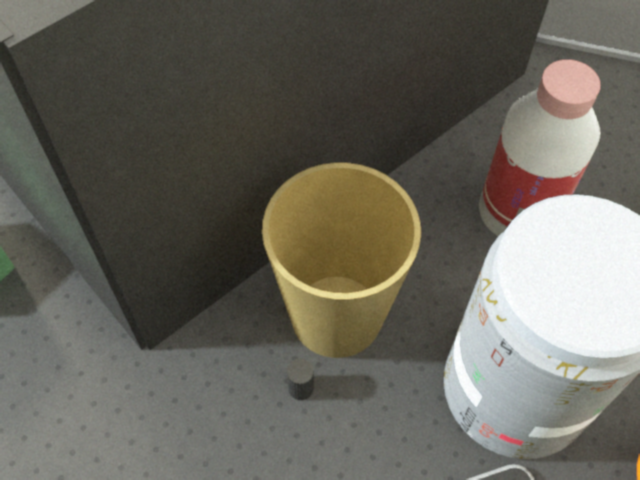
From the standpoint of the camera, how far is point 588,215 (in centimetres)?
35.8

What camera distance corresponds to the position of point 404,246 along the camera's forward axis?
1.401ft

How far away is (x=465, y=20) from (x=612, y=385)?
228mm

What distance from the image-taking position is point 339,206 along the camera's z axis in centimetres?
45.0

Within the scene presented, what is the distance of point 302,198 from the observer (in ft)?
1.425

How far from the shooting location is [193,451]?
0.455 metres

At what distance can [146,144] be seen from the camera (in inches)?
13.61

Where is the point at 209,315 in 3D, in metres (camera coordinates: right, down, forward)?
(-0.068, 0.046, 0.497)

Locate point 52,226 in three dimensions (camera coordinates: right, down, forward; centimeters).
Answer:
(-15.4, -0.8, 46.7)

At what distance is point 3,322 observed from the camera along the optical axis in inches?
19.45

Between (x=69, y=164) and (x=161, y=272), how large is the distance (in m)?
0.120

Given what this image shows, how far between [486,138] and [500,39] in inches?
2.85

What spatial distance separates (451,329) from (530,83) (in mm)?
208

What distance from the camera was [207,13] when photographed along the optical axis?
12.41 inches

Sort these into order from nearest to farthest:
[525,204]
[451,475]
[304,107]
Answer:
[304,107], [451,475], [525,204]

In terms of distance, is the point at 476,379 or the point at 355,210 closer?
the point at 476,379

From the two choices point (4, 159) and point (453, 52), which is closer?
point (4, 159)
